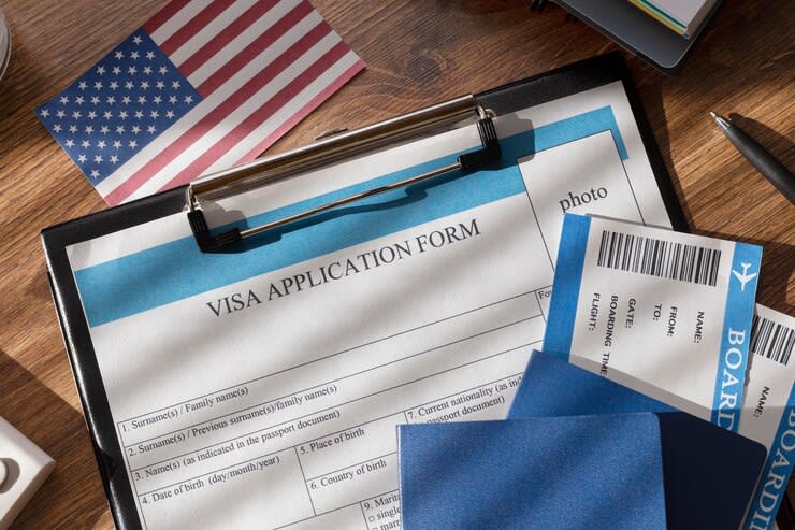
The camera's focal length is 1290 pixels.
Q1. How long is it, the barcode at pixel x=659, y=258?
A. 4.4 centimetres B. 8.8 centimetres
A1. A

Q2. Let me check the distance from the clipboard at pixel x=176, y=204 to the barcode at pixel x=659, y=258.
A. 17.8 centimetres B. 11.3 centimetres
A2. A

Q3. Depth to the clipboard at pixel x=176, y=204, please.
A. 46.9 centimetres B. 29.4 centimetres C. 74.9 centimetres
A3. A

